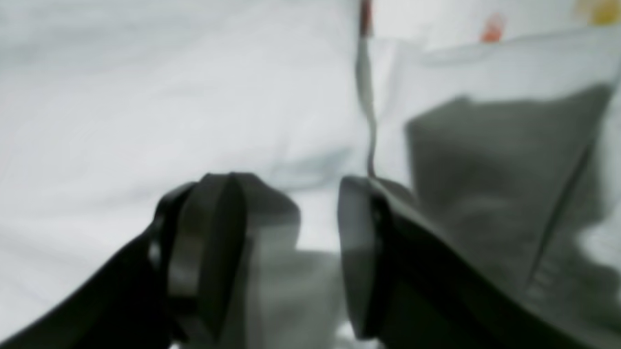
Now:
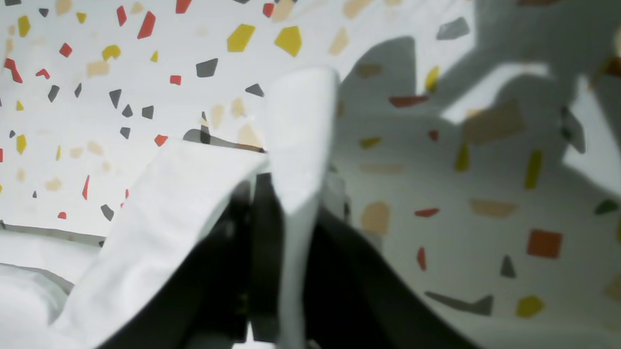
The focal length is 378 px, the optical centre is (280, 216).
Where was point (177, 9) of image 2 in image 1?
out of view
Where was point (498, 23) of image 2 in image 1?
out of view
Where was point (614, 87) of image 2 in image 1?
out of view
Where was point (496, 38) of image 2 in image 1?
out of view
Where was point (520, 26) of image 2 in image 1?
out of view
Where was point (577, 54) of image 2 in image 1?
out of view
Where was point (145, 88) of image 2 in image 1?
out of view
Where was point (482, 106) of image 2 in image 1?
out of view
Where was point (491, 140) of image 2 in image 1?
out of view
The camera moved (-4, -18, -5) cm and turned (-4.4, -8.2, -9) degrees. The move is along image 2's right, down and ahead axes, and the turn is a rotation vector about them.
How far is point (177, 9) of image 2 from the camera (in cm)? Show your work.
In image 1: out of view, so can't triangulate
Depth ≈ 16.6 cm
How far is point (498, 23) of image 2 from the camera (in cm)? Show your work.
In image 1: out of view, so can't triangulate
Depth ≈ 11.8 cm
